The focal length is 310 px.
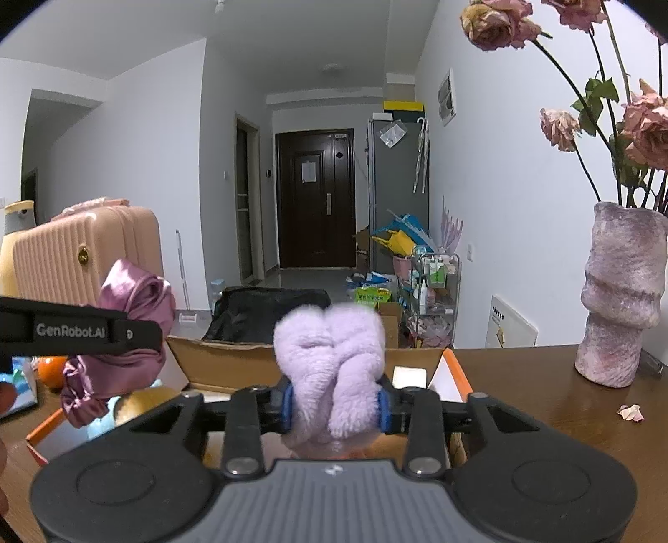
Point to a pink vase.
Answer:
(622, 301)

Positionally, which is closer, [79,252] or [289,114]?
[79,252]

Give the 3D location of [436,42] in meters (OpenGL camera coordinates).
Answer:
(0.795, 2.042, -1.715)

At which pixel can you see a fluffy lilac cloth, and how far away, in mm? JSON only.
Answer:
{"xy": [332, 359], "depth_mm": 121}

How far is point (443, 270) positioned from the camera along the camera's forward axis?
174.0 cm

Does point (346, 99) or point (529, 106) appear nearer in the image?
point (529, 106)

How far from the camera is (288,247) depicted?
186.79 inches

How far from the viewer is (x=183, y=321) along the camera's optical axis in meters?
2.761

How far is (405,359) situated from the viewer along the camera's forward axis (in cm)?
30.7

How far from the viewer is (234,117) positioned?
2891 mm

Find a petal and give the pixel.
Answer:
(631,412)

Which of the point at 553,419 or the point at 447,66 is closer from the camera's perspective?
the point at 553,419

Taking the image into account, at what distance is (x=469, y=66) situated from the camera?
121.0 cm

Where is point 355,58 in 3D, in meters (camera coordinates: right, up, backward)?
(0.233, 2.793, -2.759)

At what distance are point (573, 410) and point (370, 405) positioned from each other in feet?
1.061

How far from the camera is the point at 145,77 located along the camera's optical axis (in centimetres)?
203.7

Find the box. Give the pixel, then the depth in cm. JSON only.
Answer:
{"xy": [217, 361], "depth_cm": 33.9}

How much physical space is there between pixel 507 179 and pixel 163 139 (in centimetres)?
273.9

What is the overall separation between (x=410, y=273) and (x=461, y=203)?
671 millimetres

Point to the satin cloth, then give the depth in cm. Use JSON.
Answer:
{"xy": [124, 381], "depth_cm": 14.1}

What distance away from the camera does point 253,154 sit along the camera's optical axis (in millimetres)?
3685

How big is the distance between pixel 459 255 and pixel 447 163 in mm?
698
